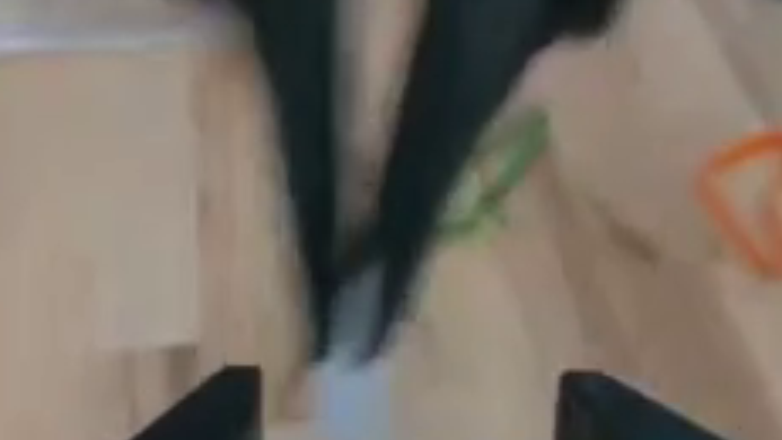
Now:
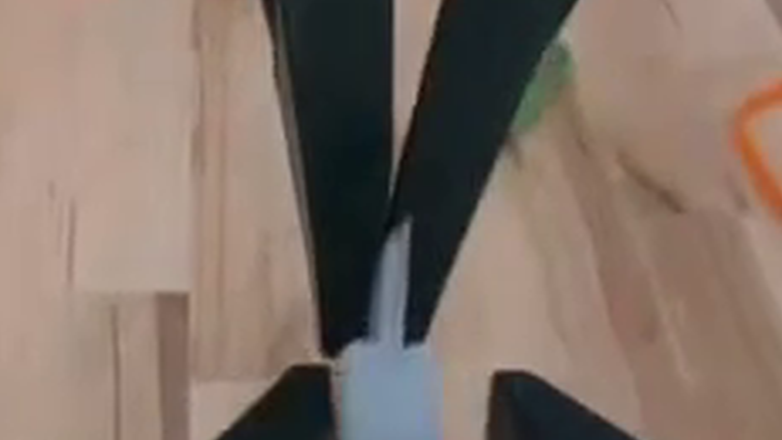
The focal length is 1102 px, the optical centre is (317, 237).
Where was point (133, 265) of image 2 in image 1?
[146, 322]
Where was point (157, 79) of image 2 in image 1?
[164, 150]
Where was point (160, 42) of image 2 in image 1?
[166, 115]
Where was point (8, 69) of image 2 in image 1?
[24, 143]
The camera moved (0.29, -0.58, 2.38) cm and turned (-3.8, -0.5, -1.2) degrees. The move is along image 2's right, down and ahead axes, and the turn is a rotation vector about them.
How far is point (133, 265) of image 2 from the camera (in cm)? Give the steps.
In image 1: (146, 322)
Lens distortion: small
With the camera's turn undone = (146, 322) rotated by (3.8, 0.5, 1.2) degrees = (155, 245)
Shift in x = 155 − 133 = 22 px
Pixels from centre = 155 − 317 = -162 px
Depth = (focal length × move right − pixels from centre × move ahead) ÷ shift = (1102 × 0.29 − (-162) × 2.38) ÷ 22 = (319.58 − (-385.56)) ÷ 22 = 705.14 ÷ 22 = 32.1 cm
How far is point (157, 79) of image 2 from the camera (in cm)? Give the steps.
In image 1: (164, 150)
Lens distortion: small
With the camera's turn undone = (164, 150) rotated by (3.8, 0.5, 1.2) degrees = (175, 73)
Shift in x = 175 − 157 = 18 px
Pixels from centre = 175 − 317 = -142 px
Depth = (focal length × move right − pixels from centre × move ahead) ÷ shift = (1102 × 0.29 − (-142) × 2.38) ÷ 18 = (319.58 − (-337.96)) ÷ 18 = 657.54 ÷ 18 = 36.5 cm
